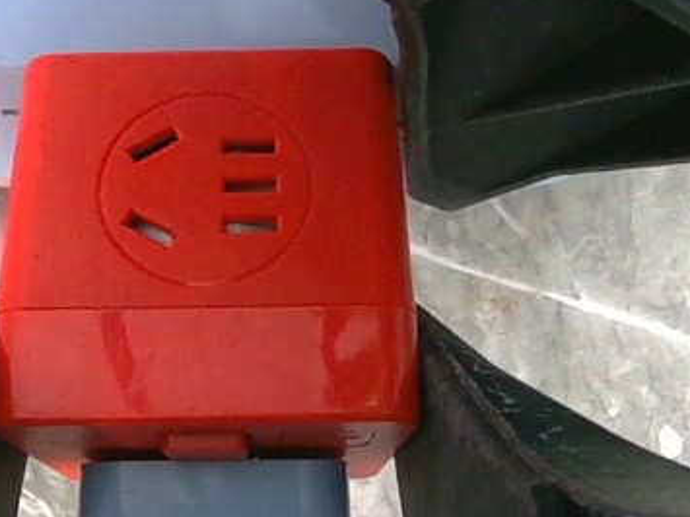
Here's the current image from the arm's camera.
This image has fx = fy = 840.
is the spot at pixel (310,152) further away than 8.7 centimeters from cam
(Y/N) Y
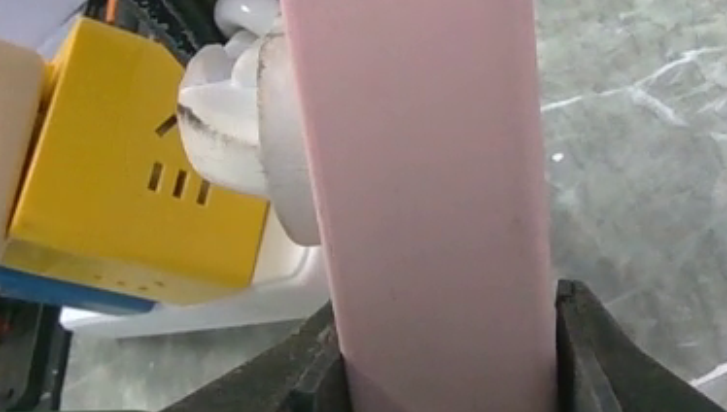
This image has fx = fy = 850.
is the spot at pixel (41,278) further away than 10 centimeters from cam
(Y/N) Y
